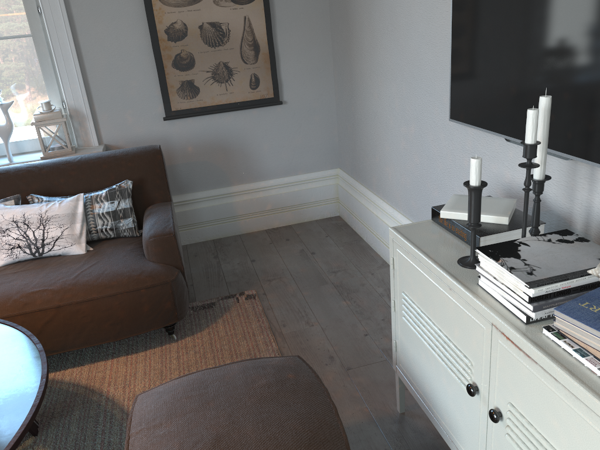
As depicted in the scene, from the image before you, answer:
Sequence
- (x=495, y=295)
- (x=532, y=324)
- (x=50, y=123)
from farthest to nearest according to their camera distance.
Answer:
(x=50, y=123)
(x=495, y=295)
(x=532, y=324)

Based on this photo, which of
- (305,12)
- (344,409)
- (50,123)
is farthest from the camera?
(305,12)

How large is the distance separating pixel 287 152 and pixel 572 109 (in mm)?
2354

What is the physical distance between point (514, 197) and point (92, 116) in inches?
100

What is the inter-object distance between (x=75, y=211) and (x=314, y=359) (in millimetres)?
1374

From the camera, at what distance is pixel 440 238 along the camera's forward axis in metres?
1.60

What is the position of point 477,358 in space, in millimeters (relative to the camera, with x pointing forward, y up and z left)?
(1302, -344, -444)

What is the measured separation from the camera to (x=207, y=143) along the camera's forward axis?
11.5 ft

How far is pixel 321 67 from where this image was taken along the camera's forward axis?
3.53m

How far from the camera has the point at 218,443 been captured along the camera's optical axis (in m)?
1.32

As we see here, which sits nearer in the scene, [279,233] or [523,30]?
[523,30]

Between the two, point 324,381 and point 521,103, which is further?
point 324,381

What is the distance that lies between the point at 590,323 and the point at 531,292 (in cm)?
14

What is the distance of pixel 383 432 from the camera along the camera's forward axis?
1.89m

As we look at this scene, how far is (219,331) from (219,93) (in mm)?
1601

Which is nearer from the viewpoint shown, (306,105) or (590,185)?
(590,185)

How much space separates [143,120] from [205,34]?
2.20ft

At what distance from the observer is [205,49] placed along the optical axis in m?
3.26

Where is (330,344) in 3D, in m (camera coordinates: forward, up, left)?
(2.41, -0.57, -0.14)

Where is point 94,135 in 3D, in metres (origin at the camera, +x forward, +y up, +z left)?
(3.26, 0.54, 1.29)

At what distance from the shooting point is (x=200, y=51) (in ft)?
10.7

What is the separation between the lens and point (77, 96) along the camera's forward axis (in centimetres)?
318

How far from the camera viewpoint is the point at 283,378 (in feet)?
5.08
